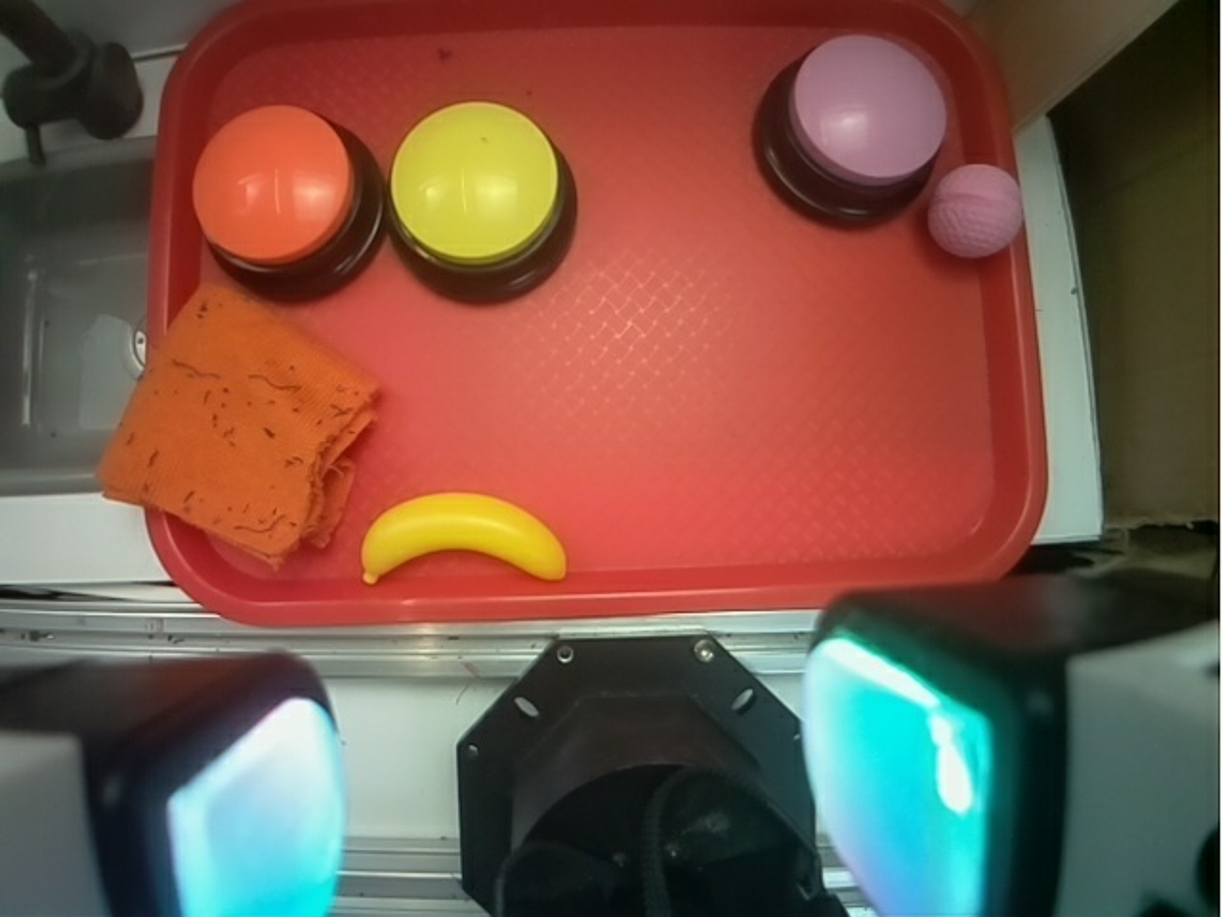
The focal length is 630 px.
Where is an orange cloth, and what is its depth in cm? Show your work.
Location: (239, 446)
Opposite edges: (141, 378), (351, 474)
Span in pixels = √((351 − 141)² + (474 − 378)²) = 231 px
Physical span ≈ 9.3 cm
Depth = focal length × physical span / span in pixels = 630 × 9.3 / 231 = 25.4 cm
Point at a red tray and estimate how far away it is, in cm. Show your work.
Location: (764, 480)
Opposite edges: (149, 313), (1033, 313)
Span in pixels = 1033 − 149 = 884 px
Physical span ≈ 39.3 cm
Depth = focal length × physical span / span in pixels = 630 × 39.3 / 884 = 28.0 cm
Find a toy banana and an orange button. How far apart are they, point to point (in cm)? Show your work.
Toy banana: pixel (463, 537), depth ≈ 25.6 cm
Orange button: pixel (273, 186), depth ≈ 24.4 cm
Difference in the image plane ≈ 15.9 cm
Depth difference = 25.6 − 24.4 = 1.2 cm
Distance = √(difference in the image plane² + depth difference²) = √(15.9² + 1.2²) = 15.9 cm
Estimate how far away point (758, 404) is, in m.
0.28
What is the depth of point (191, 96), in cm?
27.4
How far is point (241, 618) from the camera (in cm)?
26.2
